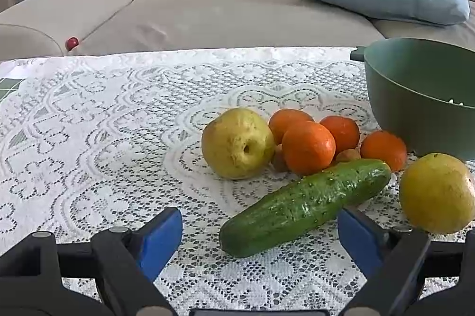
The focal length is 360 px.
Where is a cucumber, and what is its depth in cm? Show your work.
Location: (308, 202)
Edge pixels: (292, 182), (315, 227)
Span in pixels = sqrt((315 - 292)^2 + (227 - 182)^2) = 51 px
True span ≈ 3.8 cm
Depth = focal length * true span / span in pixels = 360 * 3.8 / 51 = 26.8 cm
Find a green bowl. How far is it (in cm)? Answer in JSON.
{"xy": [419, 81], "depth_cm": 44.3}
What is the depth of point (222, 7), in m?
0.841
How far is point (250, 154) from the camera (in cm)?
29.5
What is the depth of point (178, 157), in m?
0.354
